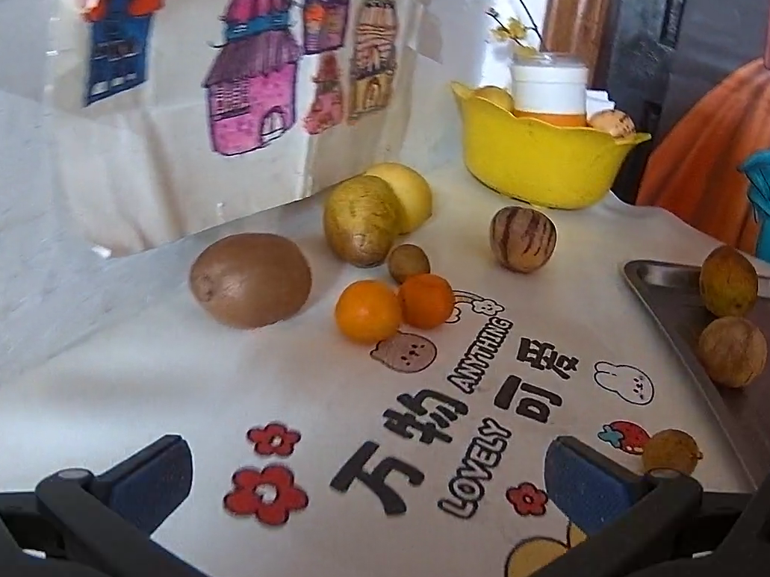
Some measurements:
Counting sideways only, which of the white jar at (547, 80) or the large brown fruit at (249, 278) sits farther from the right side of the frame?
=> the large brown fruit
If motion from the small round orange citrus at (369, 305)'s position to the white jar at (547, 80)'s position continued one more equal step, would it end up to the right or left of the white jar at (547, 80)?
=> right
To lose sight of the large brown fruit at (249, 278) as quickly as possible by panning, which way should the camera go, right or left?
=> right
Flicking between left and right images of a stereo camera here, which would appear to jump less: the white jar at (547, 80) or the large brown fruit at (249, 278)?
=> the white jar
